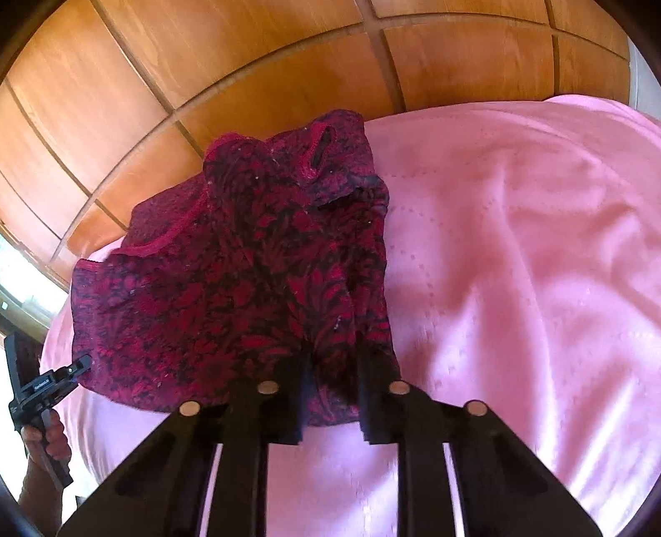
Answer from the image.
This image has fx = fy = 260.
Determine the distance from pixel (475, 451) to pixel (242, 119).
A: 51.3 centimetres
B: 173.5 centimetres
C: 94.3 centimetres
A
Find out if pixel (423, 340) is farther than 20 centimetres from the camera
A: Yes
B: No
B
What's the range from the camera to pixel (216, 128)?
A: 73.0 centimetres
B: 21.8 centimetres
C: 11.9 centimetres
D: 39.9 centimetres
D
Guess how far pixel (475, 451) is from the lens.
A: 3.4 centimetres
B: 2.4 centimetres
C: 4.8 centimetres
C
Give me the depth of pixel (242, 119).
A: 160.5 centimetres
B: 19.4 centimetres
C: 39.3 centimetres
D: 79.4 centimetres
C
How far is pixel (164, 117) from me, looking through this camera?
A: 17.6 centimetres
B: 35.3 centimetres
B
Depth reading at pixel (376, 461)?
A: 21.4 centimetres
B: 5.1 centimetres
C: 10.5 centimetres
C
